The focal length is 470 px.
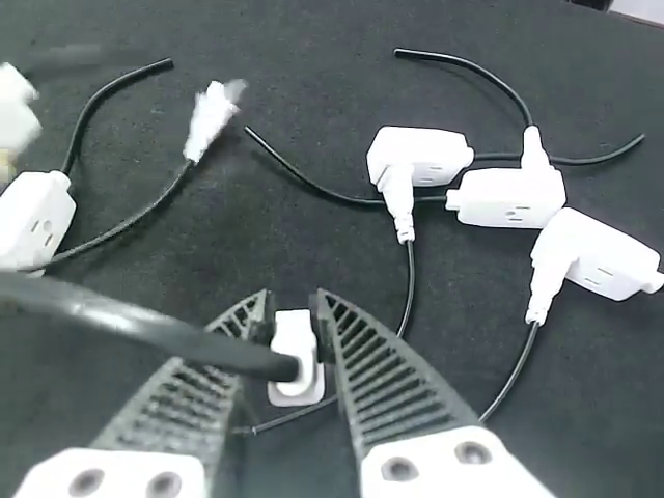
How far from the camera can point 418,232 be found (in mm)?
251

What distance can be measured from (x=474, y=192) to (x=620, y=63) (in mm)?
186

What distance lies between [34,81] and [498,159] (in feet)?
0.973

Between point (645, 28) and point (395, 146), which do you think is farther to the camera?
point (645, 28)

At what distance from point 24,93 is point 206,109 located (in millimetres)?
123

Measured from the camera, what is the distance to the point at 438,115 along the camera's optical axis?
297 mm

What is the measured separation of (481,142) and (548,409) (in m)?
0.155

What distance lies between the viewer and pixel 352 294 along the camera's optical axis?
231 mm

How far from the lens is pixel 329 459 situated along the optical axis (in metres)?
0.193

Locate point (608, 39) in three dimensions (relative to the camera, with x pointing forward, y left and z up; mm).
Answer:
(341, -204, 145)

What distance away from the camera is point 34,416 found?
199mm

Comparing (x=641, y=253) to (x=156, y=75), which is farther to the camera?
(x=156, y=75)

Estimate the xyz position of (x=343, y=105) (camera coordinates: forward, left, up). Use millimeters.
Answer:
(301, -11, 86)

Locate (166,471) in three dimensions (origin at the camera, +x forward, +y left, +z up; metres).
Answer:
(0.073, 0.025, -0.035)

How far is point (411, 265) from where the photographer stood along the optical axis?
232 millimetres

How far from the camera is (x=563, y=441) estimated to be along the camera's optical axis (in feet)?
0.650

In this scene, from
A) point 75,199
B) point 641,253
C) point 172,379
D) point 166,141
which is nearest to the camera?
point 172,379

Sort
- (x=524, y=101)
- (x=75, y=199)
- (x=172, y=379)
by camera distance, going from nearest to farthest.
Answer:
(x=172, y=379)
(x=75, y=199)
(x=524, y=101)

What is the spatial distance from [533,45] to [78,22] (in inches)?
12.82

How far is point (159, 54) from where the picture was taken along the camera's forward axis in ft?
1.058

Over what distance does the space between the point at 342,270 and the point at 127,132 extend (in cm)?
15.7

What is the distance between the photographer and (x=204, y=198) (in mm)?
260

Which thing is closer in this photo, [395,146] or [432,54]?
[395,146]
